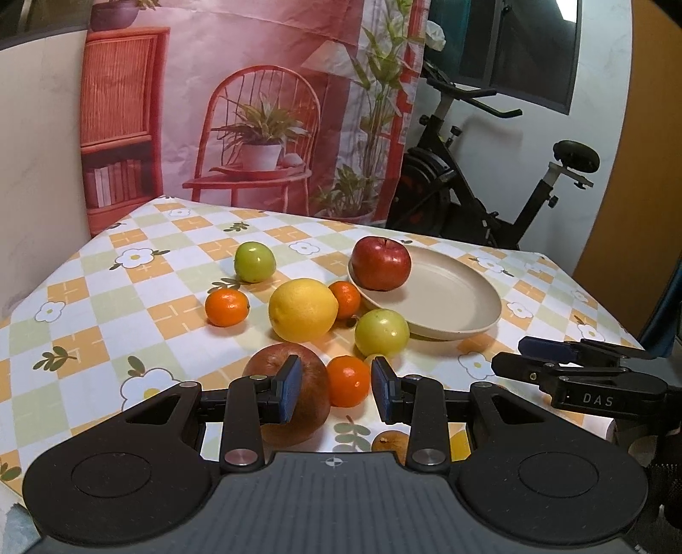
What's the distance from my viewpoint to the small orange (inches)?
8.6

How distant is the checked tablecloth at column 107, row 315 from the beige plate at column 465, row 298 (inches)?
16.5

Depth to the red apple, please. (in inches)
13.5

